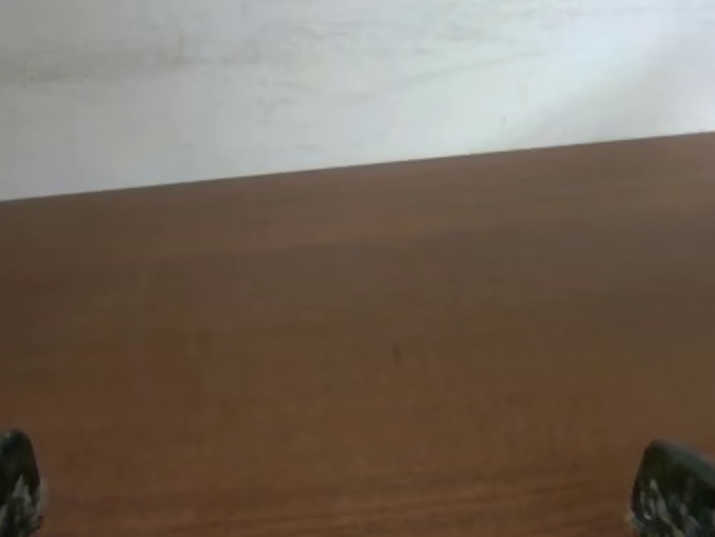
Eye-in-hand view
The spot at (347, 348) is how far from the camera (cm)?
38.6 centimetres
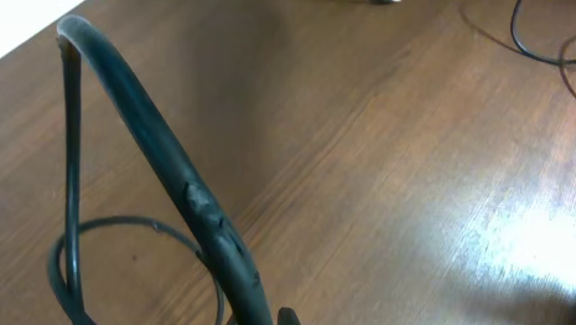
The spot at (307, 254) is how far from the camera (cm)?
42.1 centimetres
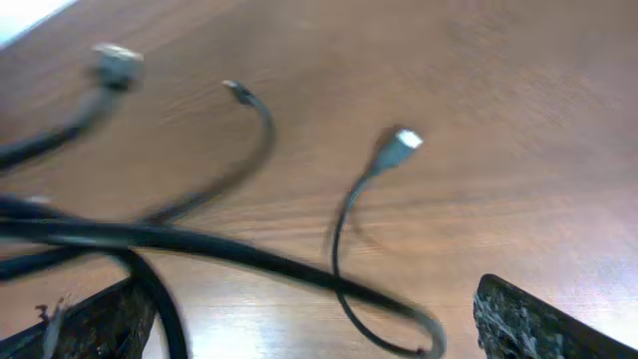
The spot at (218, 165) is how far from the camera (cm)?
38.0 centimetres
